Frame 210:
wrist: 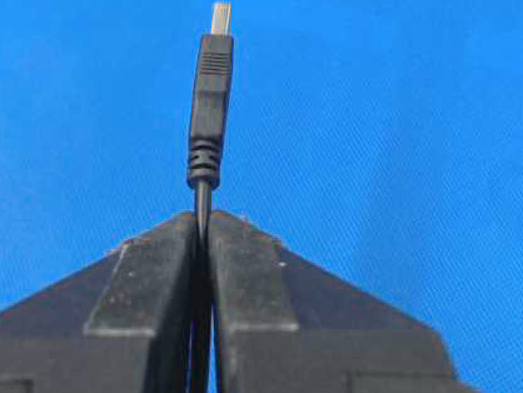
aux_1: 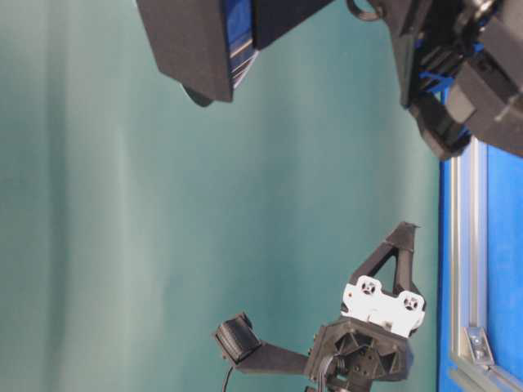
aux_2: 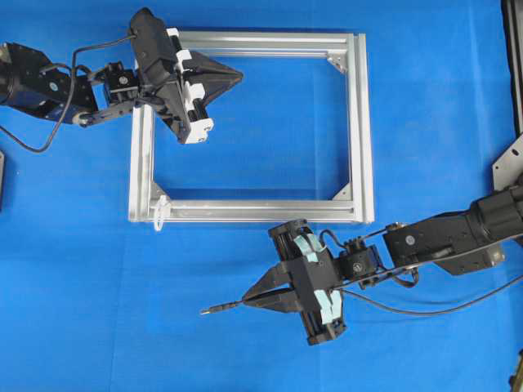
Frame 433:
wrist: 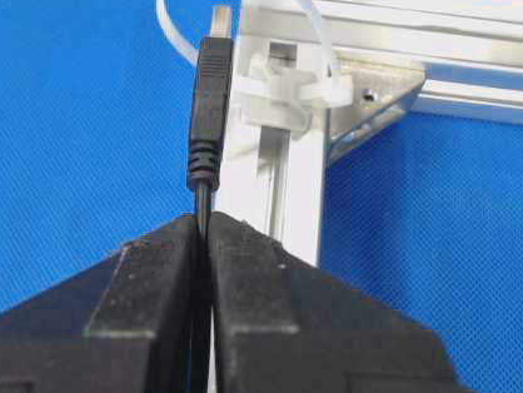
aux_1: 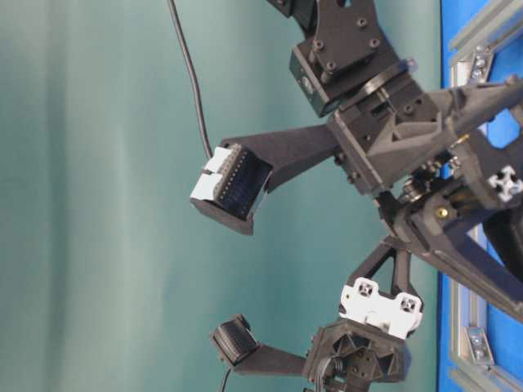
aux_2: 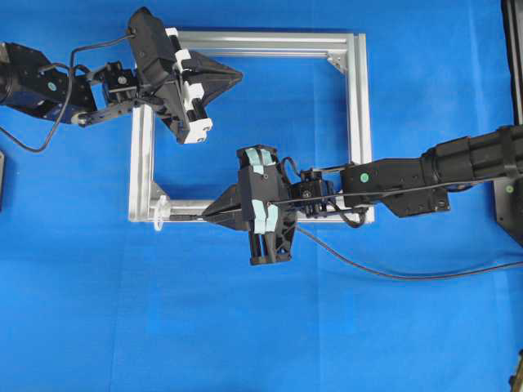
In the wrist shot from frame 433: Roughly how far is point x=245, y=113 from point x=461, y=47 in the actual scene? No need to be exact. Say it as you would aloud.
Seven centimetres
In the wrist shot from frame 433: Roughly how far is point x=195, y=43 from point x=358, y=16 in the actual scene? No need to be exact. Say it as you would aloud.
Six centimetres
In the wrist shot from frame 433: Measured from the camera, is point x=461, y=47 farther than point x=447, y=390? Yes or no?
Yes
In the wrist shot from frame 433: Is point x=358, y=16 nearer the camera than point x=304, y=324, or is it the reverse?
Point x=304, y=324
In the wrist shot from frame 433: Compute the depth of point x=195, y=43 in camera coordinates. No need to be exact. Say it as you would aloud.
Twenty-eight centimetres
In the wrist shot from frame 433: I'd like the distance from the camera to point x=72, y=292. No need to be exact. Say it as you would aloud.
Eleven centimetres
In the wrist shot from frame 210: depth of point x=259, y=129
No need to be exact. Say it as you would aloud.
Twenty-seven centimetres
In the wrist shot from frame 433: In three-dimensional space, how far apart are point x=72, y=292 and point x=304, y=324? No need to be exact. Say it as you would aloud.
Three centimetres
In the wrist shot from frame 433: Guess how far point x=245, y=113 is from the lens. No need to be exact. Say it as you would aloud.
Twenty-three centimetres
